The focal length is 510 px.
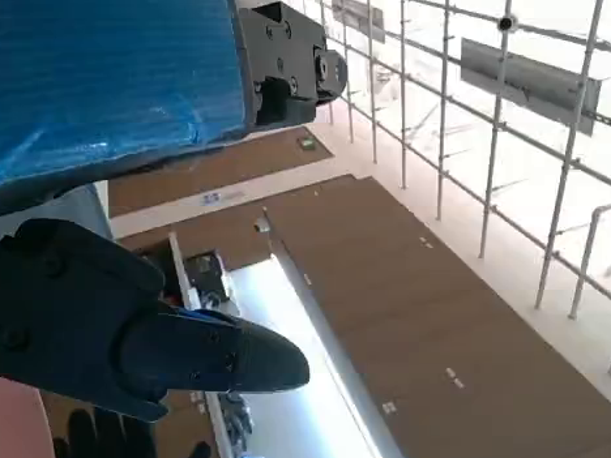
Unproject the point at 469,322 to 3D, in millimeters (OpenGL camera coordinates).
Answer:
(818, -475, -2629)

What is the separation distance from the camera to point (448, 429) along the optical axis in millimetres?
2160

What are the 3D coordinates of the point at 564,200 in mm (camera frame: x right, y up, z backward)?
(1479, 161, -3069)

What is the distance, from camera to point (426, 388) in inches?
91.78

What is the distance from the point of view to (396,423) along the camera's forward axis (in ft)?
7.21

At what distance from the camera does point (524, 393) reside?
2.29 metres

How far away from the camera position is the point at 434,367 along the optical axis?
95.03 inches

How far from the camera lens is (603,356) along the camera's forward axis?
8.258 feet

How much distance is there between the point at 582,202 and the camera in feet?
9.75

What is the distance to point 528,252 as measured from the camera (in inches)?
127.42

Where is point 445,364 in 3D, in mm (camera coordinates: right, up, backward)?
(651, -636, -2425)

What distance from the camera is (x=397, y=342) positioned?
8.363 ft
